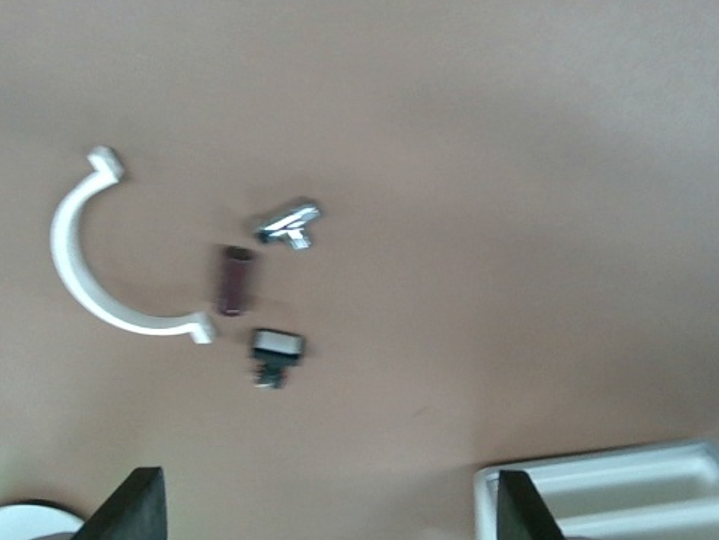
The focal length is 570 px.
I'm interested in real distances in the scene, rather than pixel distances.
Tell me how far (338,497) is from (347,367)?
18.8 centimetres

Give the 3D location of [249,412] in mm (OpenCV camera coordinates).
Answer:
(-120, 156, 613)

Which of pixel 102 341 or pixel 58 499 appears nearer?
pixel 102 341

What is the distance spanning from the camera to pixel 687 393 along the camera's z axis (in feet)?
2.065

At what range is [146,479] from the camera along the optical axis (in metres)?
0.141

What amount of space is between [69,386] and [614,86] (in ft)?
1.980

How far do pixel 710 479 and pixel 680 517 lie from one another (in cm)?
8.2

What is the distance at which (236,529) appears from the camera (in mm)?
686

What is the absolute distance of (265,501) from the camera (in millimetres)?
669

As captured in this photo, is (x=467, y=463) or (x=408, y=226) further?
(x=467, y=463)

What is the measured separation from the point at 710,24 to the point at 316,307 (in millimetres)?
422

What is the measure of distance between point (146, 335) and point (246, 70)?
27.8cm

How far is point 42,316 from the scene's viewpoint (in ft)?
1.816

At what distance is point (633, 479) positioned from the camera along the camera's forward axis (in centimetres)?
65.3

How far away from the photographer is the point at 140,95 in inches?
18.58

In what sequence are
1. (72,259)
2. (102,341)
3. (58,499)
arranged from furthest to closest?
(58,499), (102,341), (72,259)

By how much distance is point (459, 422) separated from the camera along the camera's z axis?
63.1 centimetres

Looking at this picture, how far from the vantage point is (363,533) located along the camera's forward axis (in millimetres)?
699

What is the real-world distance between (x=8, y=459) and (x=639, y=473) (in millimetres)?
726

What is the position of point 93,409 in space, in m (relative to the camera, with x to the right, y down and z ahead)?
(-0.286, 0.151, 0.604)

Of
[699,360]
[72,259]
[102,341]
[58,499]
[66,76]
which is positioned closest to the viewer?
[66,76]

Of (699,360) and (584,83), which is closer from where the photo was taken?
(584,83)

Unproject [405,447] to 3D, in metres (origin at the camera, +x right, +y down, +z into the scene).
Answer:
(0.053, 0.205, 0.643)
